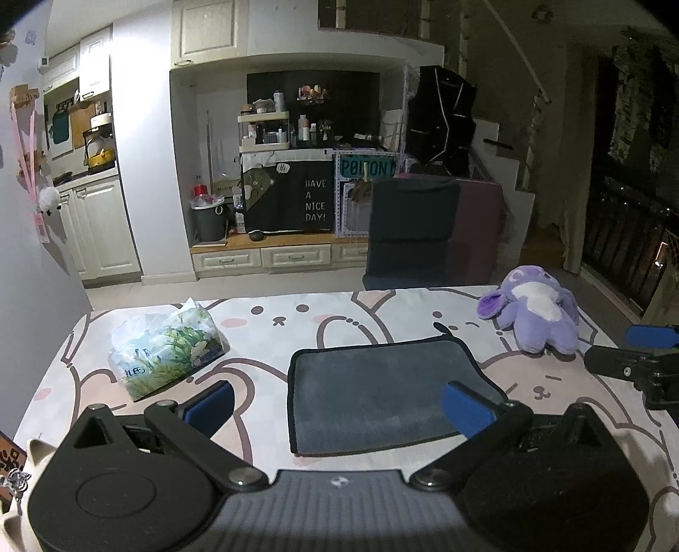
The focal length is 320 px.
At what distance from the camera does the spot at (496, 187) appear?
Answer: 1.753 metres.
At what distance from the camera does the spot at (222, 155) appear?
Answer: 2.061 metres.
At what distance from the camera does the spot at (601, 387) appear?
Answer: 0.415 metres.
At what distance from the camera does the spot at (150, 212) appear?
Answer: 1.772 metres.
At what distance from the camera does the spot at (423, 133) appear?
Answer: 1.675 metres.
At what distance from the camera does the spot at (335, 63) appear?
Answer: 1.611 metres.
